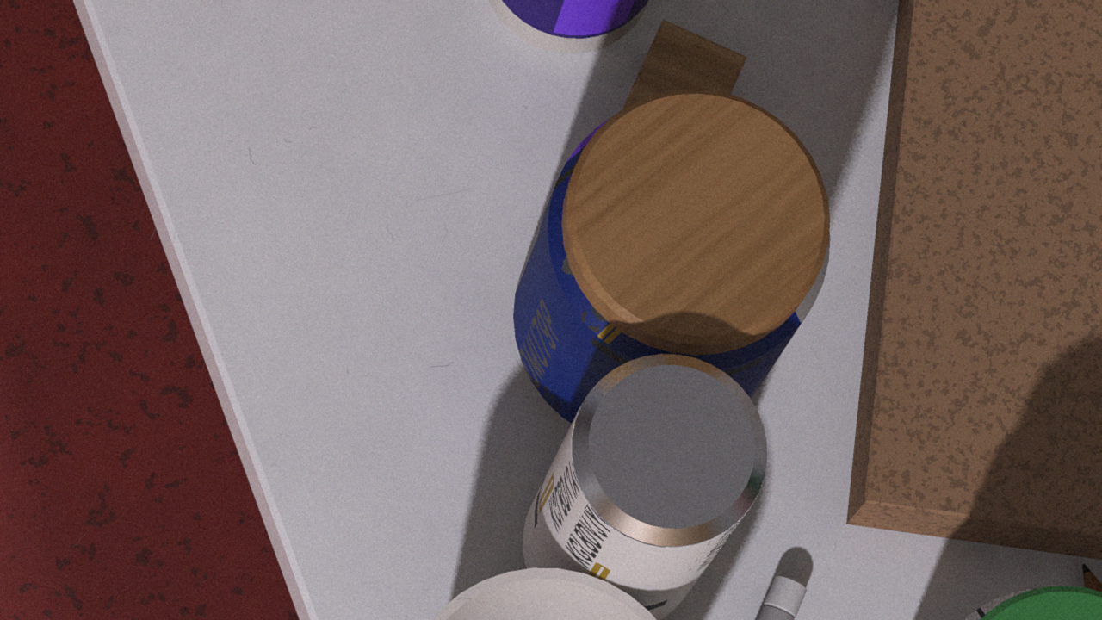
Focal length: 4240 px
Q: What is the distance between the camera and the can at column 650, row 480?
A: Around 44.5 inches.
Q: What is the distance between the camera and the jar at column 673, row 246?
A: Around 45.8 inches.
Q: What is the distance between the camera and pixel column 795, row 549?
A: Around 49.9 inches.
